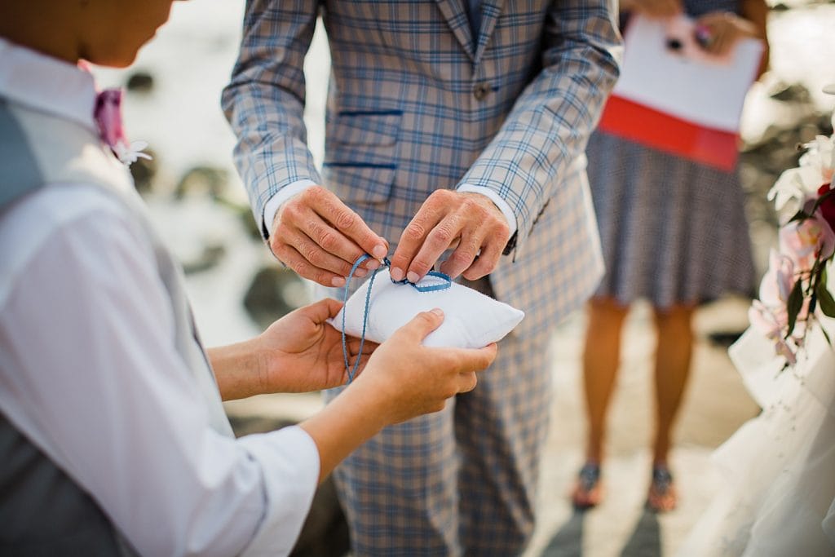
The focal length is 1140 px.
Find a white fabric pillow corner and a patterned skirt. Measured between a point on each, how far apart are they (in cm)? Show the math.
White fabric pillow corner: at (409, 302), depth ≈ 143.9 cm
Patterned skirt: at (667, 225), depth ≈ 237.1 cm
Offset across the image ≈ 54.8 cm
Depth offset = 237.1 − 143.9 = 93.2 cm
Distance = √(offset across the image² + depth offset²) = √(54.8² + 93.2²) = 108.1 cm
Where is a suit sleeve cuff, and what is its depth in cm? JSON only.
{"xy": [494, 201], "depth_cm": 151.4}
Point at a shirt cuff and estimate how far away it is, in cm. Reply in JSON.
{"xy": [280, 201], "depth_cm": 151.8}
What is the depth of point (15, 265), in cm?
107.6
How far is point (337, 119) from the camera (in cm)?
172.2
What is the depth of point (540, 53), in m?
1.719
